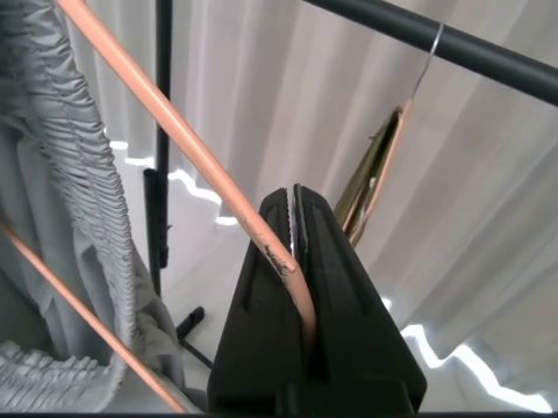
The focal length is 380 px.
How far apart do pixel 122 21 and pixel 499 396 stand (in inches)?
76.14

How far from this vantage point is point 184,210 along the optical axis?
5.389 ft

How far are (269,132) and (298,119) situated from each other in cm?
14.6

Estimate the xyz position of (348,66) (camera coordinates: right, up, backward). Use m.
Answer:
(0.189, 0.396, -1.046)

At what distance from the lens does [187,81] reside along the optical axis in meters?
1.430

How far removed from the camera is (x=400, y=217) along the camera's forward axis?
4.008 feet

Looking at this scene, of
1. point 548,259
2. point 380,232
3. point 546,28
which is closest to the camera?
point 546,28

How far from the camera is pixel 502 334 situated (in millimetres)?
1232

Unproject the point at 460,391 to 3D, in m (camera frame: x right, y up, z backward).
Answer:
(0.620, -0.626, -1.303)

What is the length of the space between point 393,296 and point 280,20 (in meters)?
1.027

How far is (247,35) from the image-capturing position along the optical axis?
1174mm

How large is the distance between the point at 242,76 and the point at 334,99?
349 millimetres

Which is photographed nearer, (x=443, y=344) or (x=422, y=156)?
(x=422, y=156)

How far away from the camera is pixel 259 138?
1376 millimetres

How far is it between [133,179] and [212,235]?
46.5cm

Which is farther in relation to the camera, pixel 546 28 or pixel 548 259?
pixel 548 259

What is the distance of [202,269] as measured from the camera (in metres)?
1.448

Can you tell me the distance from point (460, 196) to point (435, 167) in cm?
10.6

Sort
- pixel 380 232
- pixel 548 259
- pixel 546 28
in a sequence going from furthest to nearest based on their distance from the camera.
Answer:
pixel 380 232, pixel 548 259, pixel 546 28

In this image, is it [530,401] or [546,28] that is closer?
[546,28]

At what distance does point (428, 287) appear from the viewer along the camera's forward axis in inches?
50.14

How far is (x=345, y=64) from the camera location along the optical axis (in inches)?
41.20

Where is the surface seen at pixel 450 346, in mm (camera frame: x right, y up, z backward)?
(612, -494, -1369)
